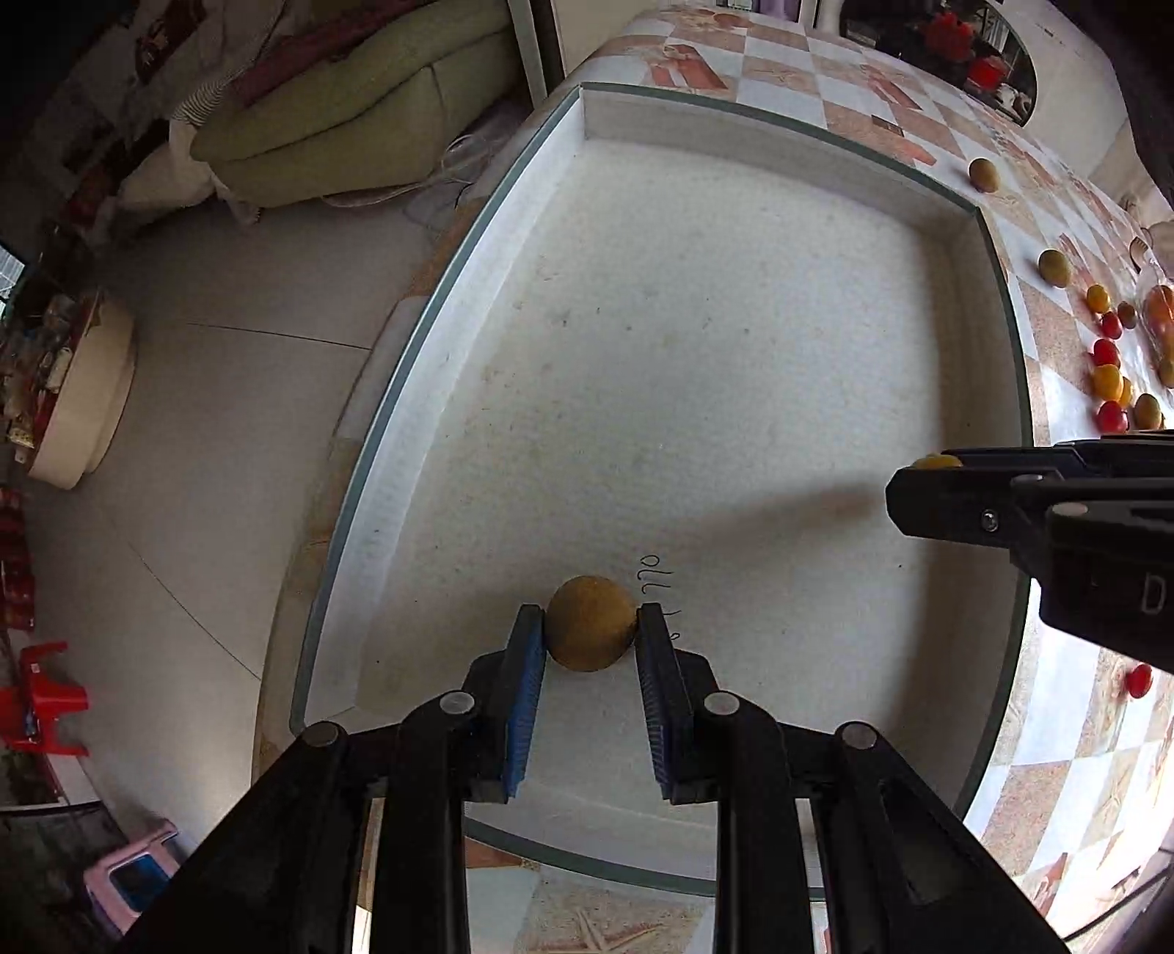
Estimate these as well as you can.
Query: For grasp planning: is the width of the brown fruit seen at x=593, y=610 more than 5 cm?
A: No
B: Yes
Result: A
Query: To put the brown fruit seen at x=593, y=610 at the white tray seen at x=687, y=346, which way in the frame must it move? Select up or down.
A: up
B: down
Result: A
